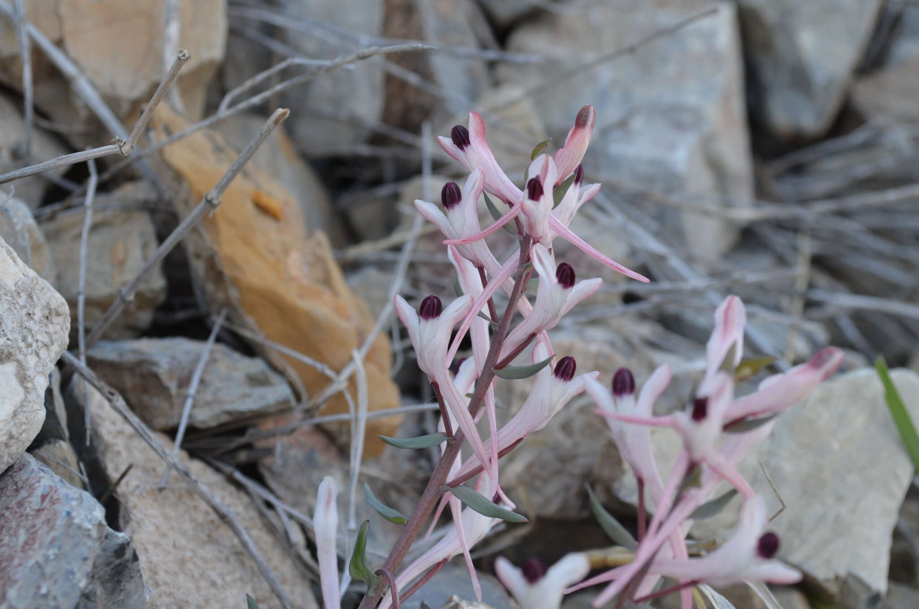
Operator: For this image, is the camera closer to the pale stone at 107,267 or not, when compared with the green leaf at 485,505? Return a boolean.
Robot: False
Operator: Judging by depth only, is the flat rock slab at 173,374 nearer to the viewer than the pink flower at 435,353? Return a boolean.
Robot: False
Operator: how far away is the point at 572,486 from the camera in this shot
Answer in a sentence.
Robot: The estimated depth of the point at 572,486 from the camera is 235 mm.
Operator: More than 100 mm between the camera and the point at 585,463? Return a boolean.
Robot: True
